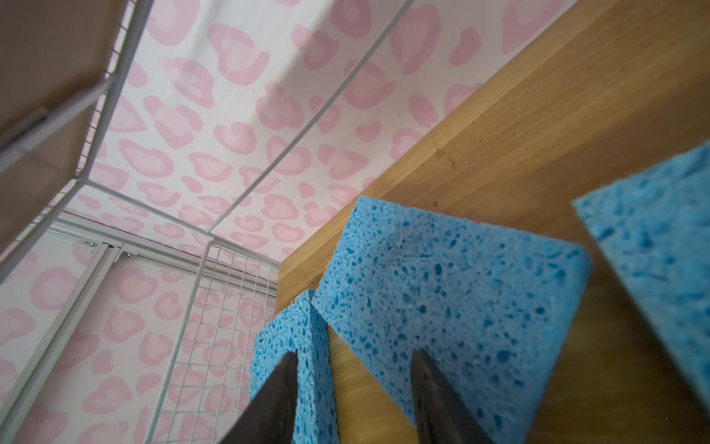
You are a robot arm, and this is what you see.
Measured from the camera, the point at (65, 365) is 16.5 inches away.
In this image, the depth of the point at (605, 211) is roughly 2.9 inches.
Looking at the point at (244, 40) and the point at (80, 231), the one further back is the point at (80, 231).
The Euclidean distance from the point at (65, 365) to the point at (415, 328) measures 24.8 inches.
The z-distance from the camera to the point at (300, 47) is 11.2 inches.
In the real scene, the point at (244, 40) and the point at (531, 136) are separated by 11.9 inches, point to point.
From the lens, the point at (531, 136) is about 4.6 inches away.
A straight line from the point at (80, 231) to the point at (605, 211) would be 28.2 inches long.
